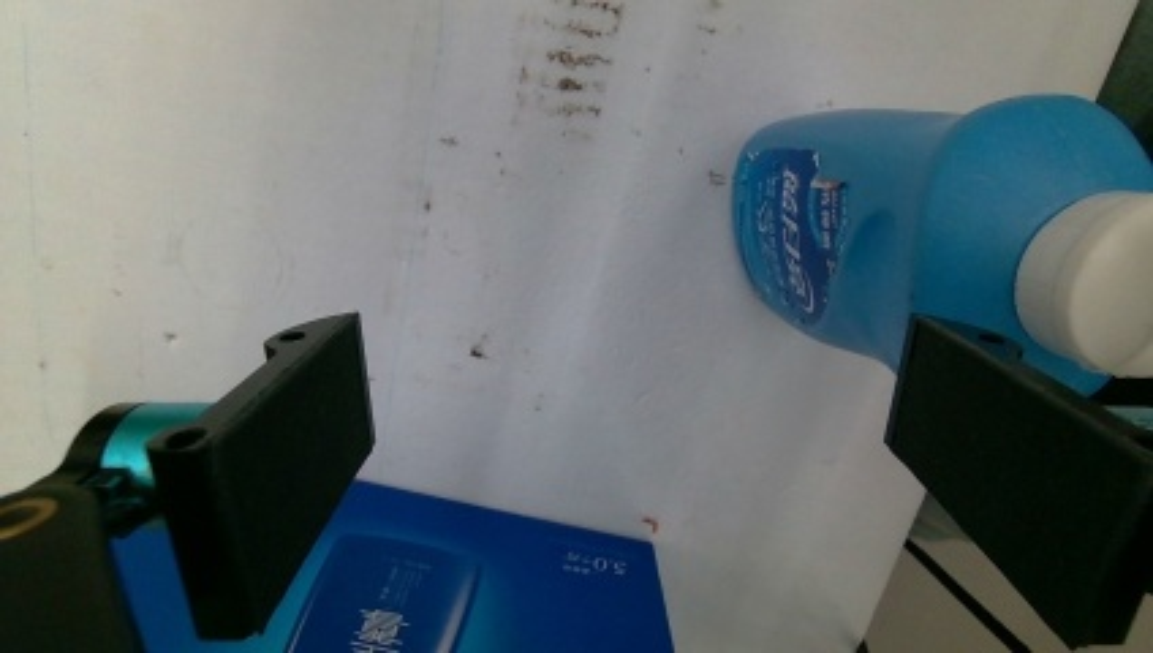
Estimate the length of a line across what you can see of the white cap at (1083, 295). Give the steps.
True size: about 3.0 cm
Edge pixels: (1083, 199), (1083, 363)
Apparent size = 363 - 199 = 164 px
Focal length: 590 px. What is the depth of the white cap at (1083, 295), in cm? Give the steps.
Distance from the camera = focal length * true size / apparent size = 590 * 3.0 / 164 = 10.8 cm
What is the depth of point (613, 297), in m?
0.293
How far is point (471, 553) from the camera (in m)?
0.285
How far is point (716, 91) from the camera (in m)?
0.268
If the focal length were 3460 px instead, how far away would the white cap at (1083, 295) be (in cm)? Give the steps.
Distance from the camera = focal length * true size / apparent size = 3460 * 3.0 / 164 = 63.3 cm
